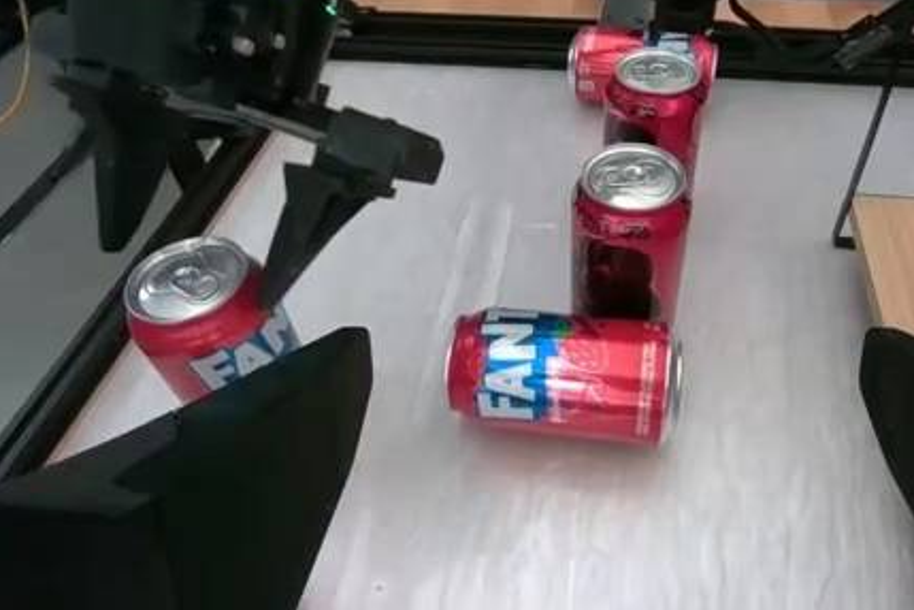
Looking through the camera, the red Fanta can at column 207, row 335 is about 12.1 in away.
To grasp the red Fanta can at column 207, row 335, the jaws have to slide left.
